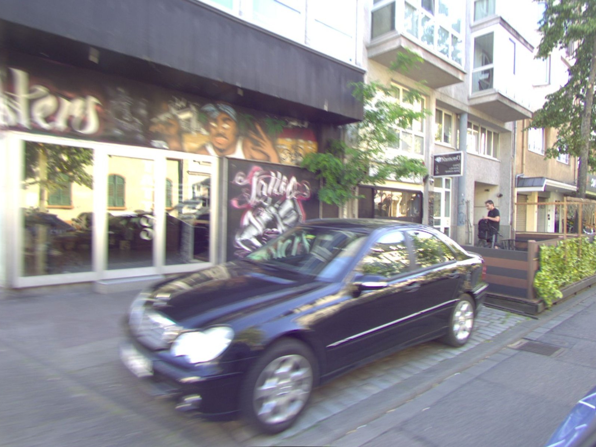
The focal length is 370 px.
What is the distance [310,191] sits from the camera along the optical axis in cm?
902

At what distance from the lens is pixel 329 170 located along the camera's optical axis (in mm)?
8615

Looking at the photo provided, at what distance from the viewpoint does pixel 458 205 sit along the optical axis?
49.8ft

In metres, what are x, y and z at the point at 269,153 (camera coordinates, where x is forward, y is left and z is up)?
(8.29, 0.65, 1.51)

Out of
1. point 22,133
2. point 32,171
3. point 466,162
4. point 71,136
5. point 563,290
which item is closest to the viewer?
point 22,133

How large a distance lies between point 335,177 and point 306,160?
104 cm

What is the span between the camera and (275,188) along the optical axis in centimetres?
827

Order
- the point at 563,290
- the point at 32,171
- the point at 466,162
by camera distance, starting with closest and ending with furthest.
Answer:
the point at 563,290
the point at 32,171
the point at 466,162

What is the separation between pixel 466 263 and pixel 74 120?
6.05m

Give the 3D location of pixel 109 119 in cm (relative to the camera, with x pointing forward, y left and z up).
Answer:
(609, 314, 167)

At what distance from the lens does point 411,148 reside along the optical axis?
40.7ft

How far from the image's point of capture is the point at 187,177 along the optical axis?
1347 centimetres

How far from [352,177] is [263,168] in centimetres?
236

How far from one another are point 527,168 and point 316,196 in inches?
592

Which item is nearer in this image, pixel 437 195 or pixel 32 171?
pixel 32 171

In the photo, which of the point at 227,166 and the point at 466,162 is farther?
the point at 466,162

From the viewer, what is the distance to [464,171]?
14744 mm

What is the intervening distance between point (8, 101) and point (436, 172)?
11.7m

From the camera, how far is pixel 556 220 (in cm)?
2244

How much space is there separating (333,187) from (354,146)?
5.52ft

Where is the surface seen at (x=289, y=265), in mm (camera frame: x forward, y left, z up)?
(4503, 99, -485)

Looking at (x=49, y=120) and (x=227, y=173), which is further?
(x=227, y=173)

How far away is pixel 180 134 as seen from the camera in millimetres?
6934
